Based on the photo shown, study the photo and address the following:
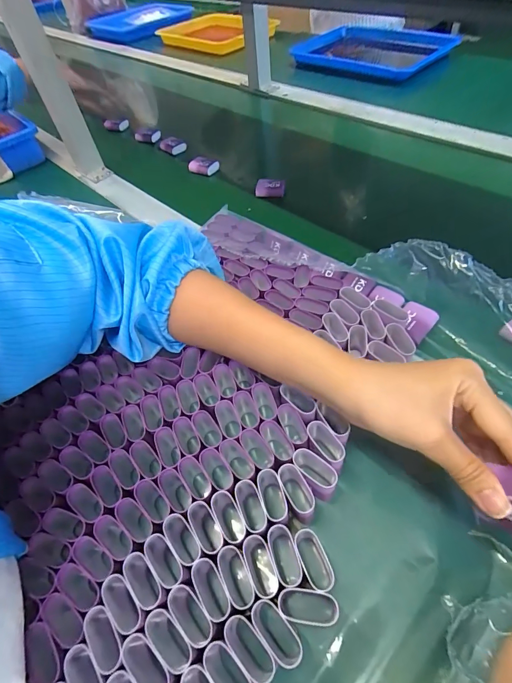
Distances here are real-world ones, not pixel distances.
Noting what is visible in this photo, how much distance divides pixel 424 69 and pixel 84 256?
908 mm

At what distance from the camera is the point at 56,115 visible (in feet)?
1.944

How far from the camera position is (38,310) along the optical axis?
0.742 ft

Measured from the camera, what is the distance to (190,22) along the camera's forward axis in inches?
46.31

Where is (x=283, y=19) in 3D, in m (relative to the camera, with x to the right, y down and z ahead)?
(0.084, -0.973, 1.062)

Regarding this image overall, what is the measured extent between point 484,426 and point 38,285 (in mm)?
288

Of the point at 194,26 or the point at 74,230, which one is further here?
the point at 194,26

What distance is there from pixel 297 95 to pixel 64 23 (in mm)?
1600

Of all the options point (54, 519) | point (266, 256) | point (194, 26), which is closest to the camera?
point (54, 519)

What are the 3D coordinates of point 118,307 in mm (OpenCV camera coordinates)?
(-105, -26, 269)

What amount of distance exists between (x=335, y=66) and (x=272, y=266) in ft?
2.393

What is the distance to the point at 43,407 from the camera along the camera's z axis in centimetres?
31.6

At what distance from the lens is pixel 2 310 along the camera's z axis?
211 mm

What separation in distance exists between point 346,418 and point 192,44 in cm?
128.3

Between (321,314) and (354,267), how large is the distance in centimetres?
5.9

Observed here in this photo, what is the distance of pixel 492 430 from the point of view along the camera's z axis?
0.207 meters

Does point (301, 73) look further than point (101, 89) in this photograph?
Yes

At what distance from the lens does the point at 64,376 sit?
13.02 inches

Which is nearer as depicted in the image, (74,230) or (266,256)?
(74,230)

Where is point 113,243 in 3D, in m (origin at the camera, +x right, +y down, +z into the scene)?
(-0.105, -0.073, 0.259)

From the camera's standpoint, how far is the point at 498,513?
19.4 centimetres

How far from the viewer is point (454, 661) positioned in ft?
0.633

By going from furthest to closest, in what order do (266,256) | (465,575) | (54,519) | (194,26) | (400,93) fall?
1. (194,26)
2. (400,93)
3. (266,256)
4. (54,519)
5. (465,575)
